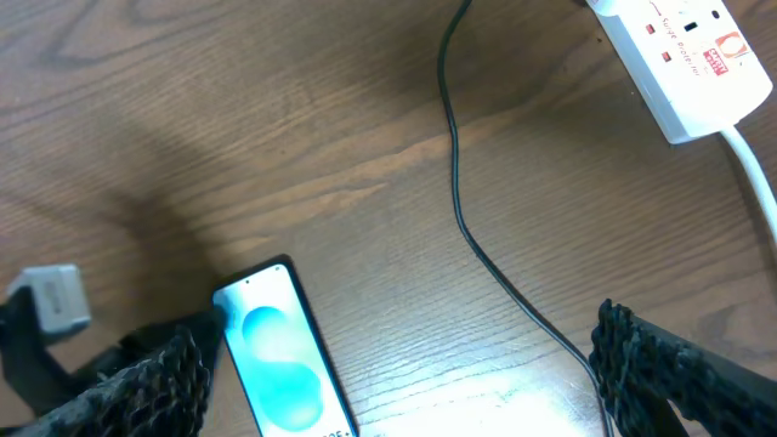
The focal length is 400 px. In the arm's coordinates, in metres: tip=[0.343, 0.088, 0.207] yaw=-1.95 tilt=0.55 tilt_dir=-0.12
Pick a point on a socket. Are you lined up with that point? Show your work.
Socket: at (680, 55)
Going straight down, the gripper lands at: (428, 290)
Gap right in the image ~ 0.172 m
Gap up in the image ~ 0.160 m
Image right, in the arm's axes = (cos(yaw), sin(yaw)) = (cos(-1.95), sin(-1.95)) = (-0.370, -0.929)
Image up, in the arm's axes = (-sin(yaw), cos(yaw)) = (0.929, -0.370)
Move = gap right * image right + gap up * image up = 0.172 * (-0.370, -0.929) + 0.160 * (0.929, -0.370) = (0.085, -0.219) m
Target = tip + move = (0.343, 0.088) + (0.085, -0.219) = (0.428, -0.131) m
Distance to move = sqrt(0.085**2 + (-0.219)**2) = 0.235 m
Lined up (within 0.02 m)? 0.235 >= 0.02, so no
